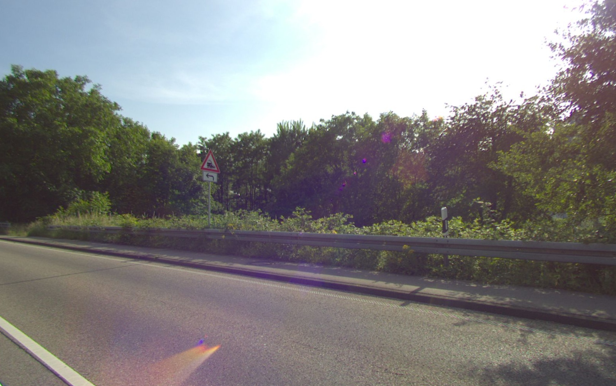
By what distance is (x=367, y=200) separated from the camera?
37056 millimetres

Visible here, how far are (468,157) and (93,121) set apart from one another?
3288cm

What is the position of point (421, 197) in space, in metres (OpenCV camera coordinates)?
(9.48, 0.35, 32.18)

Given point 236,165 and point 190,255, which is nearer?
point 190,255

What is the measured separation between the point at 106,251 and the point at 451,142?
2568cm

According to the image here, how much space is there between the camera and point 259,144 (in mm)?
72566

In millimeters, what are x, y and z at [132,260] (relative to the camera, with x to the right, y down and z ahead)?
(-5441, 2033, 12107)

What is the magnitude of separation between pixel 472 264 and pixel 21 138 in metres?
33.6

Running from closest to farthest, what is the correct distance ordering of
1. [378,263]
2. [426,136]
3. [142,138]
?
[378,263]
[426,136]
[142,138]

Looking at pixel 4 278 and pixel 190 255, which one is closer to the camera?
pixel 4 278

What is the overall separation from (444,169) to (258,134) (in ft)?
140

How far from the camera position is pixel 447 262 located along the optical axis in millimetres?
7442

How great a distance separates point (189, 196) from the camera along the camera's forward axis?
40.0 metres

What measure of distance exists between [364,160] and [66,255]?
25.1m

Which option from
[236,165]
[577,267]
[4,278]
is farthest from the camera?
[236,165]

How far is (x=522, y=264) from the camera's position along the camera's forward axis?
22.3ft

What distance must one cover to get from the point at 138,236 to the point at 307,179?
24.4 m

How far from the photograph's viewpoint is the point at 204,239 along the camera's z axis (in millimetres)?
12601

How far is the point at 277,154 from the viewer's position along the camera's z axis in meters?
65.6

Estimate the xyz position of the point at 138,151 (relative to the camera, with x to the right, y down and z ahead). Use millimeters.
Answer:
(-18784, -4392, 43753)

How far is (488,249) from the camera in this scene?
690 centimetres

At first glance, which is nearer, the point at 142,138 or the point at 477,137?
the point at 477,137

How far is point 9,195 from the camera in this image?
31.4 m
